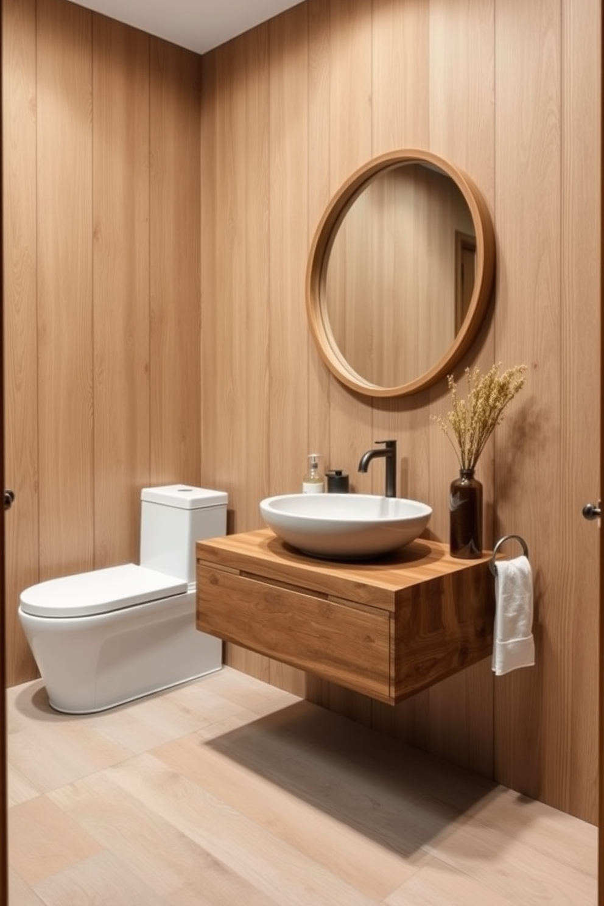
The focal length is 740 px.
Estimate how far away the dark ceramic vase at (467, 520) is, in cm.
201.8
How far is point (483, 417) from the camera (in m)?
2.025
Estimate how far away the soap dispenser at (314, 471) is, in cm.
254.9
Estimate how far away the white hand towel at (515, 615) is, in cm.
194.3
